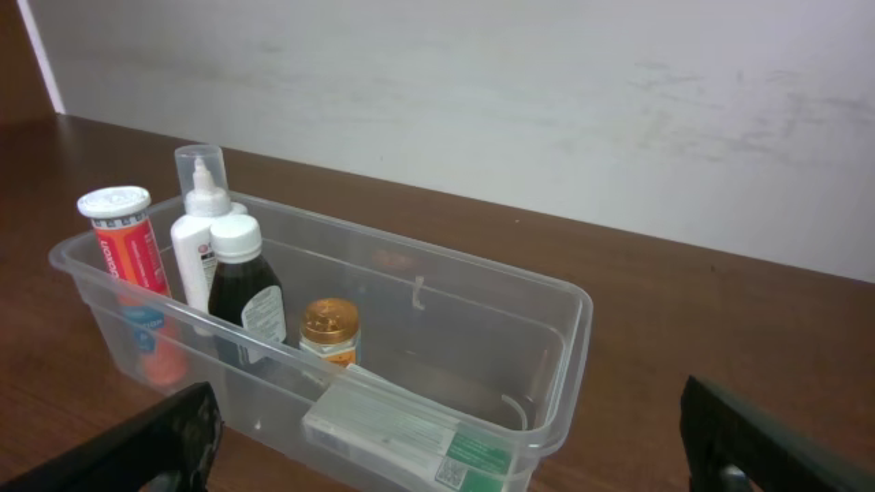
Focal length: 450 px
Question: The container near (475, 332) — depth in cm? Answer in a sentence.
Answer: The depth of the container near (475, 332) is 30.9 cm.

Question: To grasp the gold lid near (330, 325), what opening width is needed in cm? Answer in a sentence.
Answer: A grasp on the gold lid near (330, 325) requires a jaw opening of about 3.8 cm.

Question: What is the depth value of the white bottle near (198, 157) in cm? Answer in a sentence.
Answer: Relative to the camera, the white bottle near (198, 157) sits at a depth of 30.4 cm.

